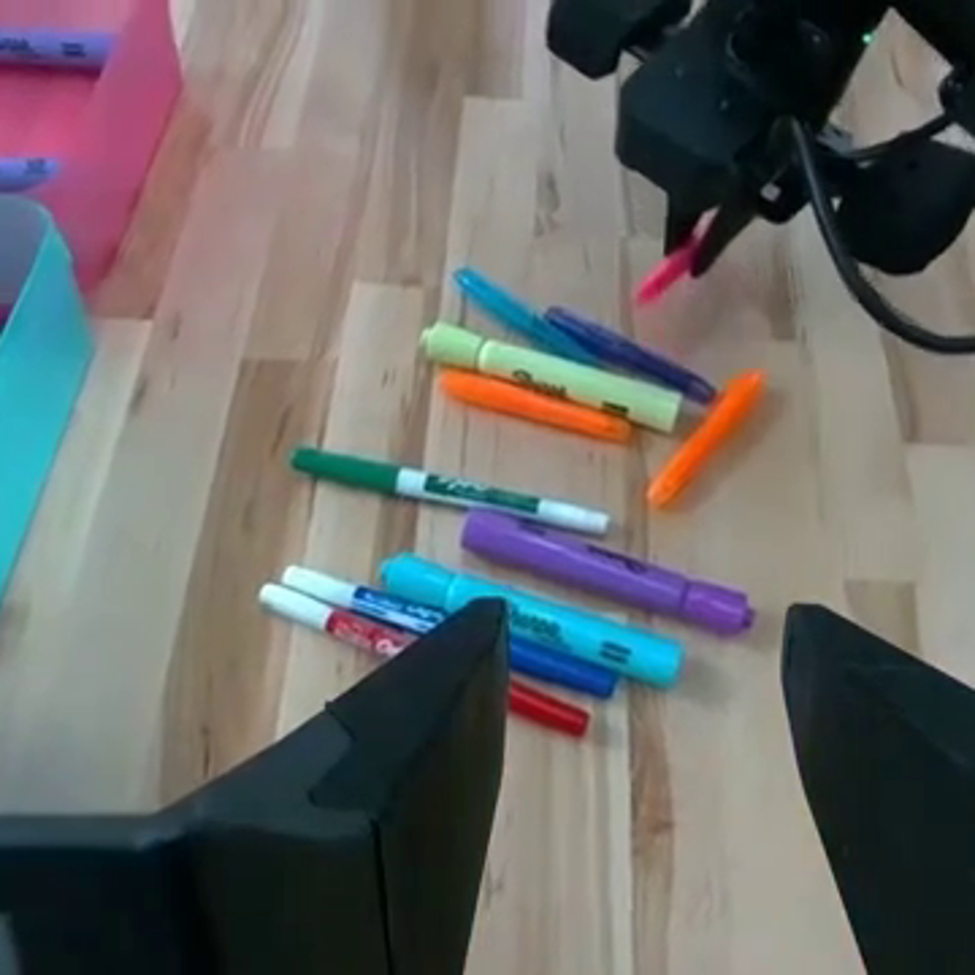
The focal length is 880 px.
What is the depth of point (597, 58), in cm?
36.2
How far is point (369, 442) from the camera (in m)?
0.387
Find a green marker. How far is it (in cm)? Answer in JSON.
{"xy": [645, 404], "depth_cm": 39.2}
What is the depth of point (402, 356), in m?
0.411
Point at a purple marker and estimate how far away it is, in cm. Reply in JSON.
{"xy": [502, 537], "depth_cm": 35.3}
